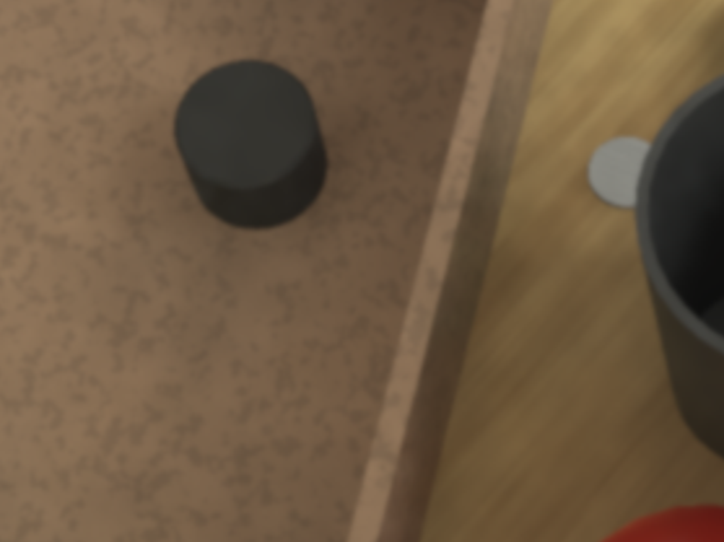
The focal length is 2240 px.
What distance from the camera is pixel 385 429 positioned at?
0.541 metres

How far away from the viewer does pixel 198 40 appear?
668mm

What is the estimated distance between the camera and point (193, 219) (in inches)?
25.44

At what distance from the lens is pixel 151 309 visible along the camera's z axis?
63.7cm

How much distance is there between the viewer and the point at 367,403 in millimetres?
620

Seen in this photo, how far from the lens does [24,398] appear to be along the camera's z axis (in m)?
0.631
